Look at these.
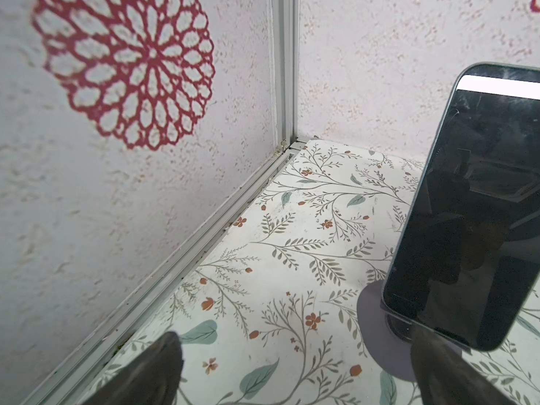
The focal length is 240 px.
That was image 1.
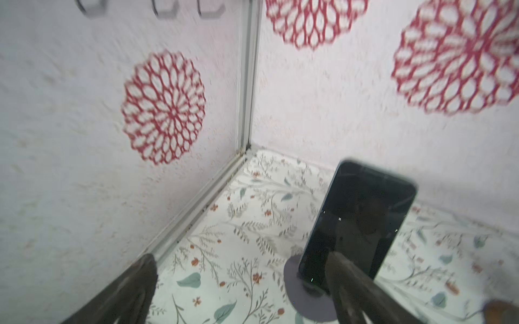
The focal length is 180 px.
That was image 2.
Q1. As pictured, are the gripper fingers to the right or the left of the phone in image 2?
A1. Left

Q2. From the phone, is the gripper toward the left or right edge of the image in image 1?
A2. Left

